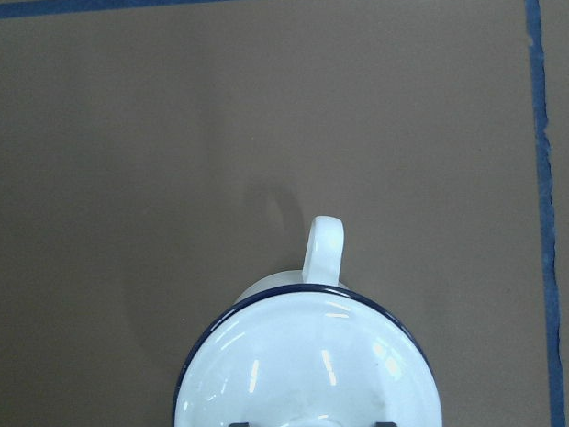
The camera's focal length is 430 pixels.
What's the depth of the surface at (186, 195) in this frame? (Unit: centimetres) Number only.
27.6
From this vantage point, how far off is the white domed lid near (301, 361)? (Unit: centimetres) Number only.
16.4
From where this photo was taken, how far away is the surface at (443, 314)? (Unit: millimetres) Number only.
276
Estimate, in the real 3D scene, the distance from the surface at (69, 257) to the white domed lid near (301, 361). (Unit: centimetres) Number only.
18.7
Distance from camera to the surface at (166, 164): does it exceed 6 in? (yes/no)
yes
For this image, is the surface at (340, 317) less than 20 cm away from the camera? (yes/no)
yes
